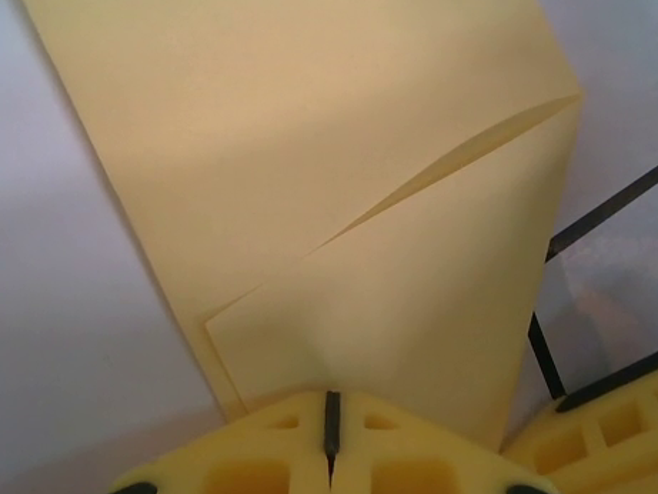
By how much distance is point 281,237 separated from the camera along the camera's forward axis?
9.5 cm

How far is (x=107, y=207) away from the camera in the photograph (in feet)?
0.273

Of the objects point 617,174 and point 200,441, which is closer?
point 200,441

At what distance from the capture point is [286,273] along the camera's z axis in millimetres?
95

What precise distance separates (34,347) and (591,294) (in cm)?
11.4

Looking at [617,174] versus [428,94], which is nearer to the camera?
[428,94]

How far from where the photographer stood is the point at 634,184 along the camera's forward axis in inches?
5.50

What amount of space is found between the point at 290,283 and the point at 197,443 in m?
0.030

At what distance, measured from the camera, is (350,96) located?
10.2 centimetres

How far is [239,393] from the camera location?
0.300 feet

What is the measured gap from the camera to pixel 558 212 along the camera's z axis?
0.415ft

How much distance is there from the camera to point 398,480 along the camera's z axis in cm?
7.4

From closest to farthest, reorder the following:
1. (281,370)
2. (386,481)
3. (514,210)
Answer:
1. (386,481)
2. (281,370)
3. (514,210)

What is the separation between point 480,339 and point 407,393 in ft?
0.065

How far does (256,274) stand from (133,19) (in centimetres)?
4.5

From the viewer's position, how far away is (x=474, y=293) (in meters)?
0.113

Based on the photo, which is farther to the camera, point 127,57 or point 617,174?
point 617,174

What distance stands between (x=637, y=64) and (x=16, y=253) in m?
0.146

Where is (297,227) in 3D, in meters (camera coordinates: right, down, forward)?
(-0.005, -0.003, 0.097)

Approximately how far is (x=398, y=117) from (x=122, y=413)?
70 millimetres

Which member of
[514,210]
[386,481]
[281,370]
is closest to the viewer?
[386,481]

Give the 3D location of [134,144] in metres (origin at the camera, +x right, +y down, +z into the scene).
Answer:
(-0.030, -0.016, 0.085)

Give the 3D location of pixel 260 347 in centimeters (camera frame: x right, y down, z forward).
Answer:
(-1.1, 1.6, 9.3)
